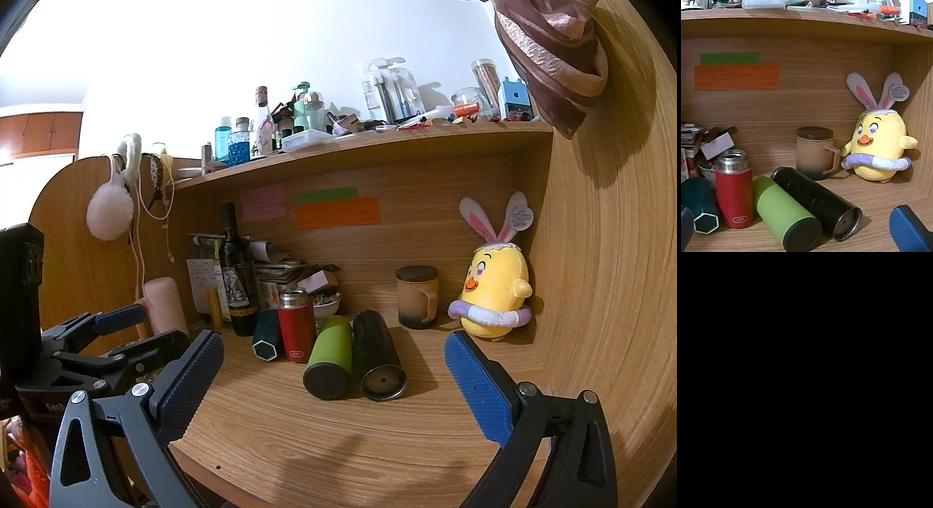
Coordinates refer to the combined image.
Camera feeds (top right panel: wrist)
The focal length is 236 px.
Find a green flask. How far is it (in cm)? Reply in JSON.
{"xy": [786, 216], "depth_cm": 32.8}
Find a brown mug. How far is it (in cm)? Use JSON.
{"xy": [816, 153], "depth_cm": 54.8}
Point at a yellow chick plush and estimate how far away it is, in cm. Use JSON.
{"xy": [880, 146], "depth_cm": 51.3}
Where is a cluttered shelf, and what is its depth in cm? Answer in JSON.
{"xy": [754, 19], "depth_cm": 33.7}
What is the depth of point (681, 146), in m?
0.455
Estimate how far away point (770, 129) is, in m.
0.607
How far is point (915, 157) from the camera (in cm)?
53.5
